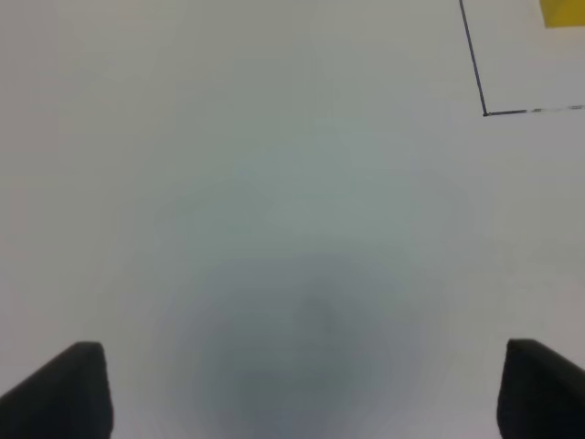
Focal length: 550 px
**Question:** Depth estimate for the surface at (232, 241), please. Use a full sentence.
**Answer:** From the lens, the surface at (232, 241) is about 17.3 in away.

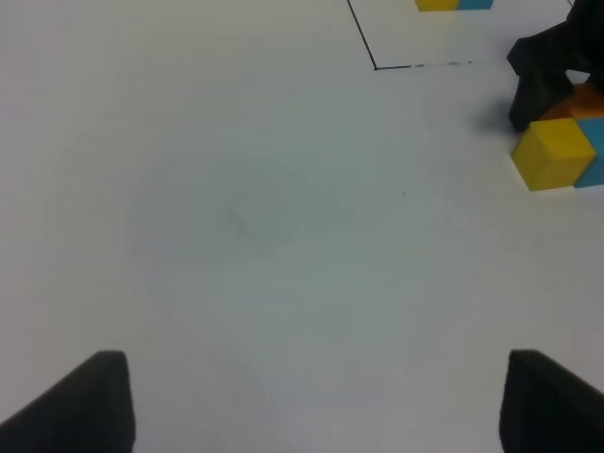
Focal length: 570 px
**Question:** Depth estimate for the surface at (433, 373), please. Use a full sentence.
**Answer:** From the lens, the surface at (433, 373) is about 14.5 in away.

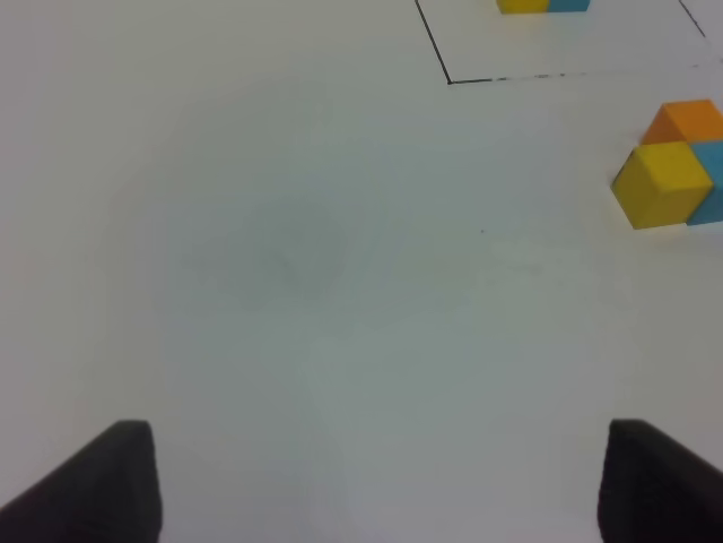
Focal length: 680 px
**Question:** Depth estimate for the surface at (373, 414), please. Use a full sentence.
**Answer:** From the lens, the surface at (373, 414) is about 14.6 in away.

